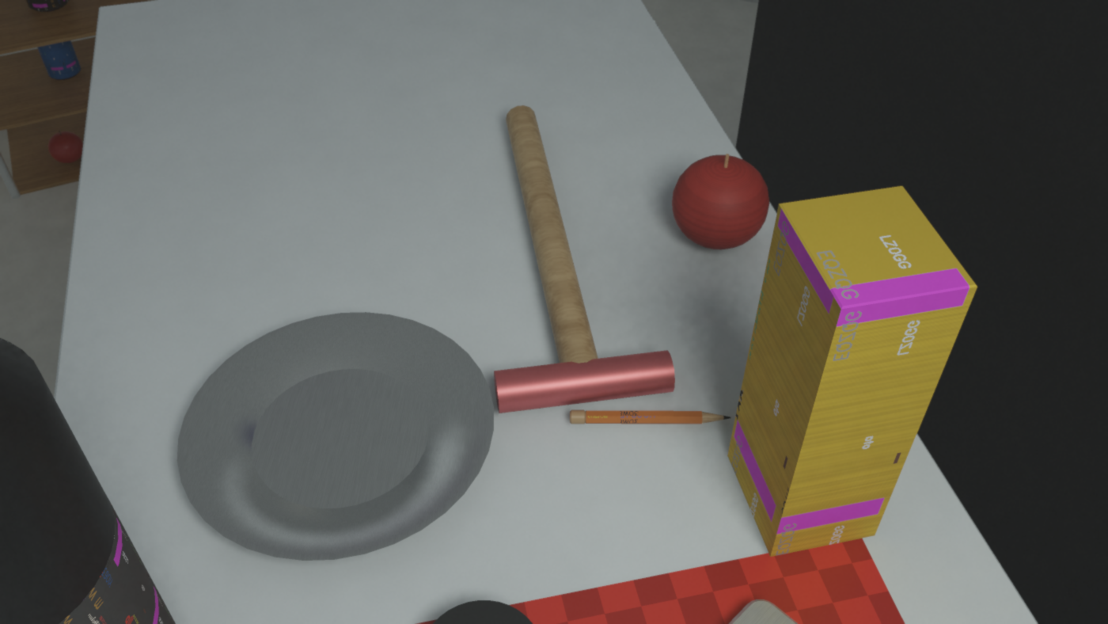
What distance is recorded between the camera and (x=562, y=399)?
24.64 inches

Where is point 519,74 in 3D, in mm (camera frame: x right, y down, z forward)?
(-31, -211, 909)

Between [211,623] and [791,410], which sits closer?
[791,410]

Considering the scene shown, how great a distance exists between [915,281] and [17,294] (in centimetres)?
190.6

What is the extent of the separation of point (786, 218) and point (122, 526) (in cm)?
31.5

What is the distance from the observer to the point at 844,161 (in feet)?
3.458

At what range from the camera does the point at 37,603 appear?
355 mm

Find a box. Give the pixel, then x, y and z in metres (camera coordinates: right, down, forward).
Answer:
(842,363), at (0.128, 0.023, 0.453)

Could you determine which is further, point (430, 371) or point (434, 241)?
point (434, 241)

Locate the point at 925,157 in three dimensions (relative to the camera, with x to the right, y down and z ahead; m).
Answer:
(0.331, -0.138, 0.907)

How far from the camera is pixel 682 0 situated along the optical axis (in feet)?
8.985

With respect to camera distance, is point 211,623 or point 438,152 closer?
point 211,623

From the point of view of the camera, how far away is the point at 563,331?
65.5cm

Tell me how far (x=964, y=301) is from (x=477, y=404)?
29.6 centimetres

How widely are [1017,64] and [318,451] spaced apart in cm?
57.9

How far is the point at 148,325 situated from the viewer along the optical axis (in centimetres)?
69.0

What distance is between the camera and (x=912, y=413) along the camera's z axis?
0.494 m

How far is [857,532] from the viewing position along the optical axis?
56.6 cm

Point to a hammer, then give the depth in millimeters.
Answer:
(565, 305), 668 millimeters
